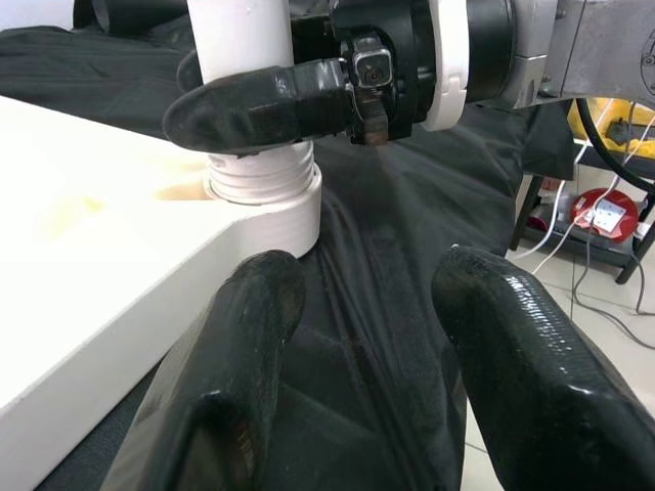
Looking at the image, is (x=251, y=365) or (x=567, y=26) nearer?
(x=251, y=365)

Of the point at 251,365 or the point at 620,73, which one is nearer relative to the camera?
the point at 251,365

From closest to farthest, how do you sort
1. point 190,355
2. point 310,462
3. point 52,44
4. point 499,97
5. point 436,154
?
point 190,355 → point 310,462 → point 499,97 → point 436,154 → point 52,44

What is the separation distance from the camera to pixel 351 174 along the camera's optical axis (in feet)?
0.83

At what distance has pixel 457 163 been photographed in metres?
0.27

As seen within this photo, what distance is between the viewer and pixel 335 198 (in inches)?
9.12

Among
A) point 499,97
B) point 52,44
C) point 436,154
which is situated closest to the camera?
point 499,97

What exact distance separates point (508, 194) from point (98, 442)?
0.23 metres

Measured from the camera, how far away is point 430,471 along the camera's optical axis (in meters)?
0.12

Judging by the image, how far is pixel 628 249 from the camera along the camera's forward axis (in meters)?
1.07

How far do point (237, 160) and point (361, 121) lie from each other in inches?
1.89

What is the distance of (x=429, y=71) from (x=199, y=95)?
79 millimetres

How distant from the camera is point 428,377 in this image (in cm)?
14.5

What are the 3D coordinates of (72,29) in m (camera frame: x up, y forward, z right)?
(0.251, 0.484, -0.304)

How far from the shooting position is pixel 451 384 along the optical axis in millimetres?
145

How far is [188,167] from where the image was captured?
185mm

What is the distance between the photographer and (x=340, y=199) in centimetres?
23.2

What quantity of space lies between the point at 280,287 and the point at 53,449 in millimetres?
82

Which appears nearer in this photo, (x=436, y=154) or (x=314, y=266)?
(x=314, y=266)

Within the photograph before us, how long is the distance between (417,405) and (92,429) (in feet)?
0.33

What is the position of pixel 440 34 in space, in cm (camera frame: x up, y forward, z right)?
(6.9, 13.7, 3.6)

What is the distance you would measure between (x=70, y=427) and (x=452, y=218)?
18.6 centimetres

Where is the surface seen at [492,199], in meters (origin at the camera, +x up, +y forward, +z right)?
(0.026, 0.242, 0.093)
